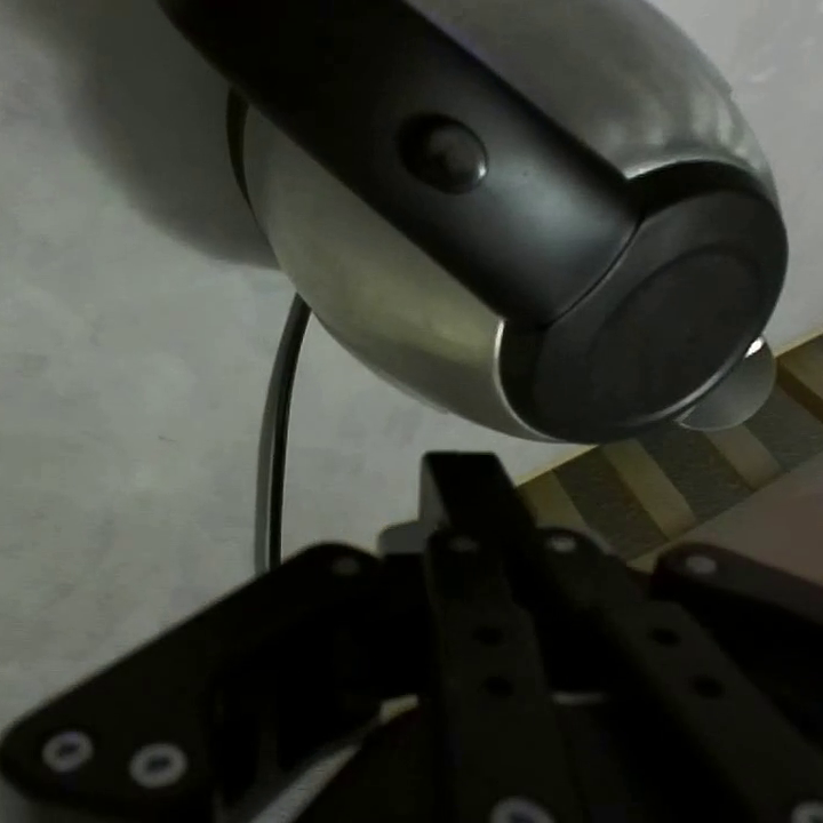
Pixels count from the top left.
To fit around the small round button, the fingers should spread 2 centimeters.
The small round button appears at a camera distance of 18 centimeters.
